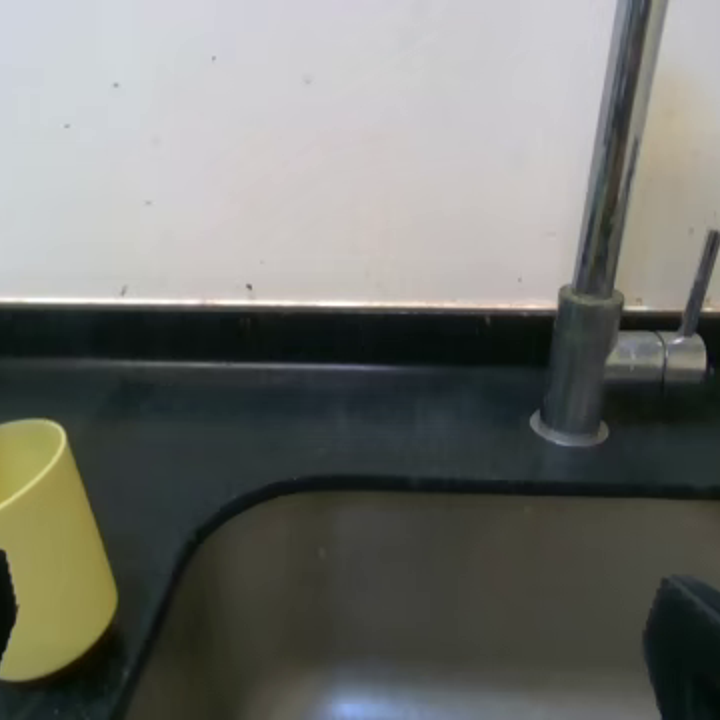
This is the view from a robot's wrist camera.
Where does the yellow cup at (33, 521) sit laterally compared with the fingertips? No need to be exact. Roughly 10cm left for the yellow cup at (33, 521).
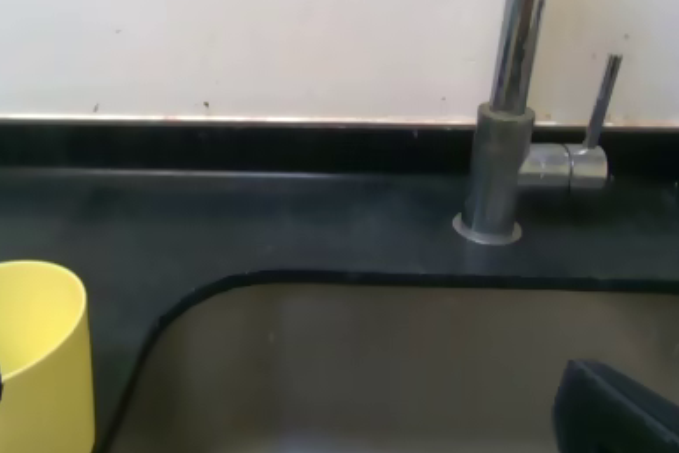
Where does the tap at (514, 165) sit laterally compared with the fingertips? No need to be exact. Roughly 15cm right for the tap at (514, 165).
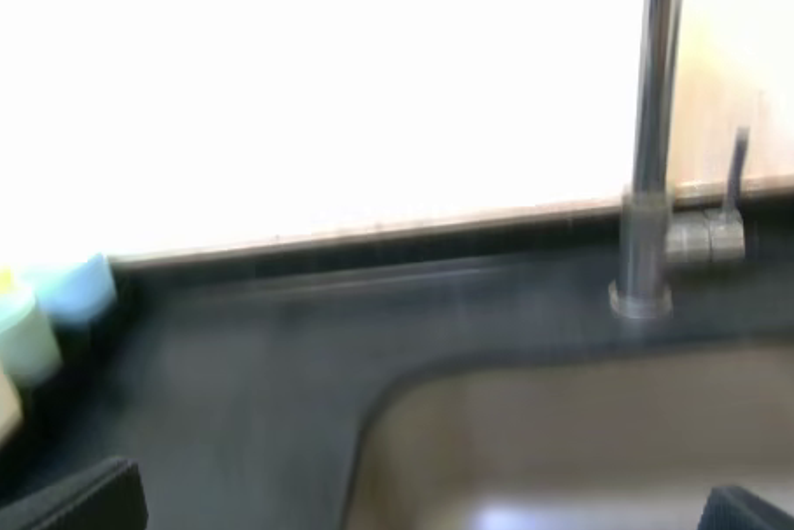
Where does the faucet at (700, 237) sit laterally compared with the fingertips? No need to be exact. Roughly 20cm right for the faucet at (700, 237).
